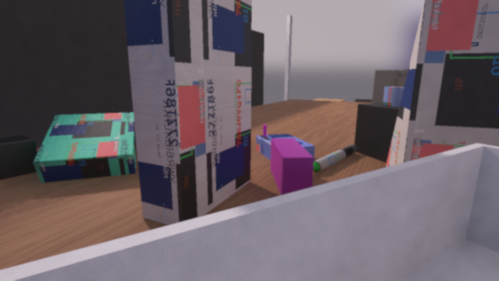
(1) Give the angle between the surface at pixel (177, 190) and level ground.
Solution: 90 deg
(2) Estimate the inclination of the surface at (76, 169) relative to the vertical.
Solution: 22 deg
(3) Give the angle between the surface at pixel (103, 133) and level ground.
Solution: 22 deg
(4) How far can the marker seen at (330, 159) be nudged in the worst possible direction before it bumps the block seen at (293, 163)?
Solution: 0.9 cm
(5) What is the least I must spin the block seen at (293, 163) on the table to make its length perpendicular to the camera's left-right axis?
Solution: 3 deg
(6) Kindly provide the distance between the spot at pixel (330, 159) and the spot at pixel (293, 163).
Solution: 11.2 cm
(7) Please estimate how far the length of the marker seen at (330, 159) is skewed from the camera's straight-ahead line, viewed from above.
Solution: 41 deg
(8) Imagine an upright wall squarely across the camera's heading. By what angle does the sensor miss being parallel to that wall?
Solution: 13 deg
